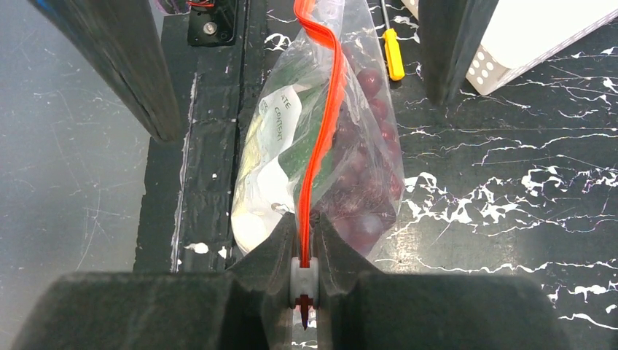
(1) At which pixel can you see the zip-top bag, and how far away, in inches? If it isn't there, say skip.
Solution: (277, 146), 6.7 inches
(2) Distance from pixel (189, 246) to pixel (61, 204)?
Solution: It comes to 7.7 inches.
